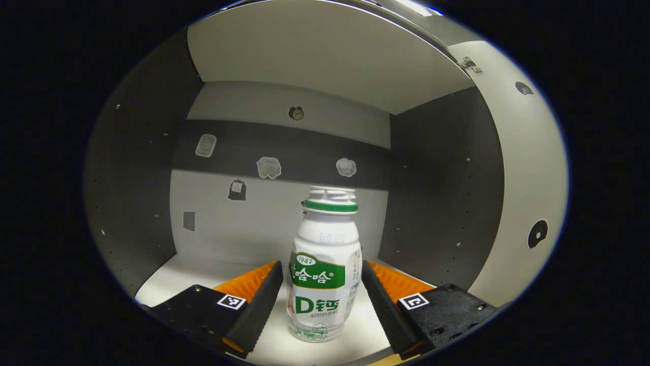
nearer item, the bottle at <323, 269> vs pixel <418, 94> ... The bottle at <323, 269>
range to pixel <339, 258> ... 0.090 meters
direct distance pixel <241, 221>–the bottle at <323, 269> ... 0.236 meters
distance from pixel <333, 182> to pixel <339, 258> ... 0.242 meters
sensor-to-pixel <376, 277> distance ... 0.108 meters
